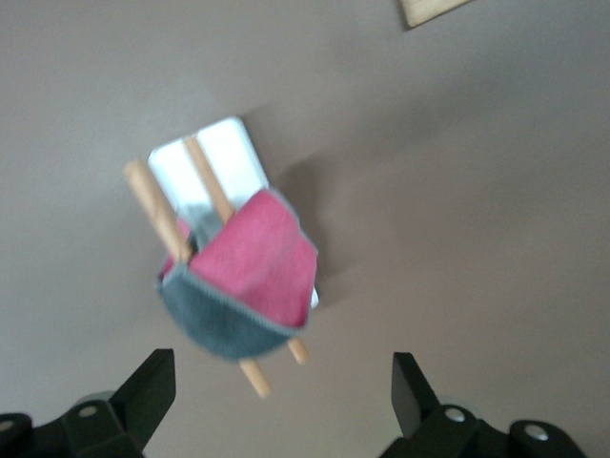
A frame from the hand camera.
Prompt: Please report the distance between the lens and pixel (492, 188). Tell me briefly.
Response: Estimated at 16.4 in.

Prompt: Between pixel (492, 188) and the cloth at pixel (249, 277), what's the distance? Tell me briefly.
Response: Around 11.6 in.

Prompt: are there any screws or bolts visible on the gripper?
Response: yes, there are a few.

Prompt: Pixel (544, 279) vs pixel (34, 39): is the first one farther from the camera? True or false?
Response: True.

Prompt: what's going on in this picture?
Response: a blurry view from above shows a folded pink and blue-grey cloth with wooden sticks and a shiny white object on a plain surface, with black gripper fingers at the bottom.

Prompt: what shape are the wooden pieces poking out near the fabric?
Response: they're long, thin rods.

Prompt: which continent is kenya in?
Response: kenya is in africa.

